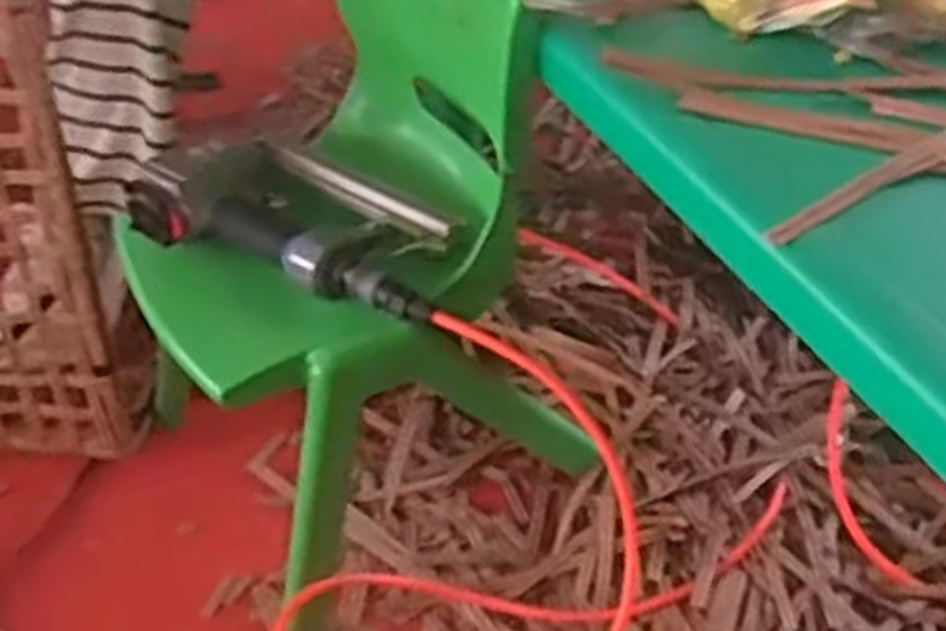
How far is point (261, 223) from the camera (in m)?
0.921
